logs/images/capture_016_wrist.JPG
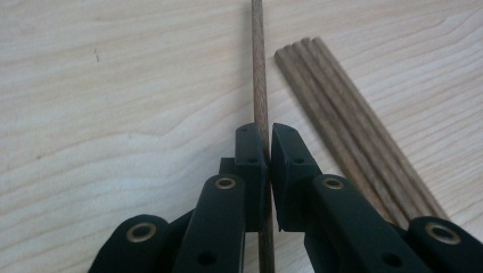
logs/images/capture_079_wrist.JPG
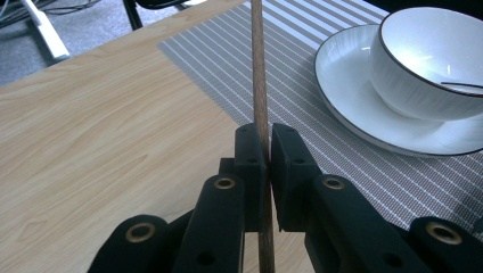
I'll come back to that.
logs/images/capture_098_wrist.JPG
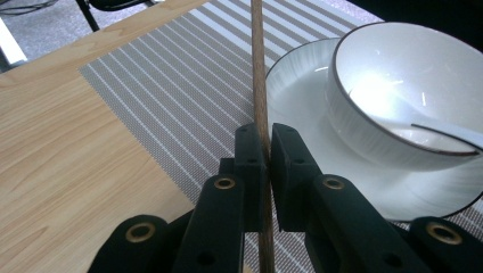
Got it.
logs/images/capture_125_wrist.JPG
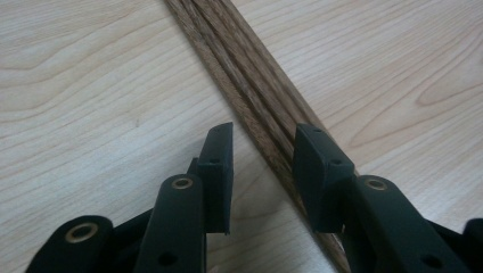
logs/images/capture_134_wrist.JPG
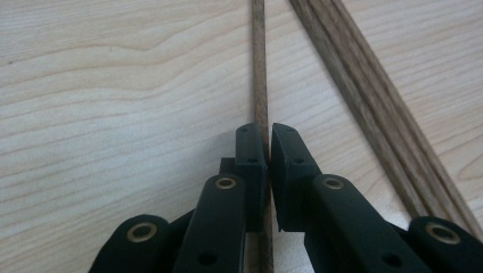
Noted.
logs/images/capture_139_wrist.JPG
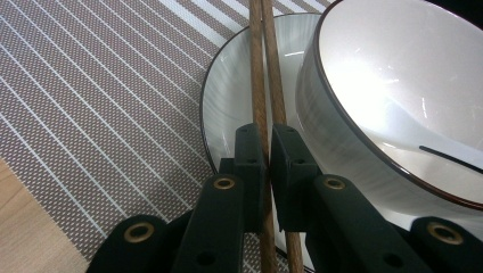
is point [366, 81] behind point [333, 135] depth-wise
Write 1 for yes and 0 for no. 1
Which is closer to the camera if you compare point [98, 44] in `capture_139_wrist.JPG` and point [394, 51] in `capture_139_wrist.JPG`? point [394, 51] in `capture_139_wrist.JPG`
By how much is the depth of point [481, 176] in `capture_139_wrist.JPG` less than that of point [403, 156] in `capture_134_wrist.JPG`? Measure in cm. 2.5 cm
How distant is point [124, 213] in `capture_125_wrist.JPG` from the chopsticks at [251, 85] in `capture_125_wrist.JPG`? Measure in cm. approximately 8.3 cm
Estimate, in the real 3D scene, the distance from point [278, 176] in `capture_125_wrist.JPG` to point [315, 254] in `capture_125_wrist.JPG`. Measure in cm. approximately 3.5 cm
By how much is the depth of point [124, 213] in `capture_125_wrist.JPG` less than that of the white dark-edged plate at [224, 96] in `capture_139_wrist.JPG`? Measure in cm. 4.6 cm
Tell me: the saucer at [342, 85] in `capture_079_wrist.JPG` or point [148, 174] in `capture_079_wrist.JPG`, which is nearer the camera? point [148, 174] in `capture_079_wrist.JPG`
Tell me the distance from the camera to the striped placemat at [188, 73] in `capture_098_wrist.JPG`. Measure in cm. approximately 25.9 cm
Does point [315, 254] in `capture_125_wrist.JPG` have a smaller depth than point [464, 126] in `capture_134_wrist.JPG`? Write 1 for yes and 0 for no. 1
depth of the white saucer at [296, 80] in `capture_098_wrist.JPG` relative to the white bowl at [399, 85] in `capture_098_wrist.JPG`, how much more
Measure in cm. approximately 4.6 cm
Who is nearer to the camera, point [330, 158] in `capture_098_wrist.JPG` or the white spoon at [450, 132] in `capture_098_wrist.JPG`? the white spoon at [450, 132] in `capture_098_wrist.JPG`
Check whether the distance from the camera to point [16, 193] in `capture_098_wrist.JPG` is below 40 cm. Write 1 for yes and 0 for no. 1
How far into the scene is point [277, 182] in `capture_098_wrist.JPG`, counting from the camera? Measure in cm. approximately 9.0 cm
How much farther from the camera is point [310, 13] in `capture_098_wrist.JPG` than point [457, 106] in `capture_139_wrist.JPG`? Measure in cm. 19.0 cm
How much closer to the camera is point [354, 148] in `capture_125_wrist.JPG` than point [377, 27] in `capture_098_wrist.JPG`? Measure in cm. 6.5 cm
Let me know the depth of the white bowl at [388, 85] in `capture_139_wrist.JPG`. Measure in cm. approximately 13.9 cm
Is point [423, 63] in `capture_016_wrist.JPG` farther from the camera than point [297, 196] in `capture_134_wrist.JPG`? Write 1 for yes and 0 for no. 1
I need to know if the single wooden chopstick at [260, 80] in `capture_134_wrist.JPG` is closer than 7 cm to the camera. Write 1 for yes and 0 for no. 0
